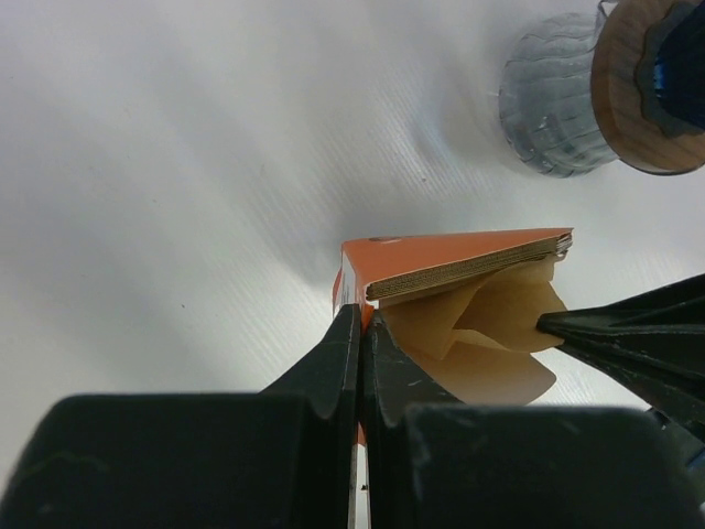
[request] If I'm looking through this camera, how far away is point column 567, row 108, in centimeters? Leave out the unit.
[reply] 24.6
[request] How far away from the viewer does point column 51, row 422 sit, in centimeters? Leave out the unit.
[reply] 3.3
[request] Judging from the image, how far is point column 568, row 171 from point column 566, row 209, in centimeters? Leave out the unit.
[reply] 4.8
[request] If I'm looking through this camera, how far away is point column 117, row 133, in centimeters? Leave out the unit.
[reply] 25.2
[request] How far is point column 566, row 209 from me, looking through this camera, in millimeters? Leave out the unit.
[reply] 342
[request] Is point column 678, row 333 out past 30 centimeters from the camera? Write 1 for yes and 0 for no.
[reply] 0
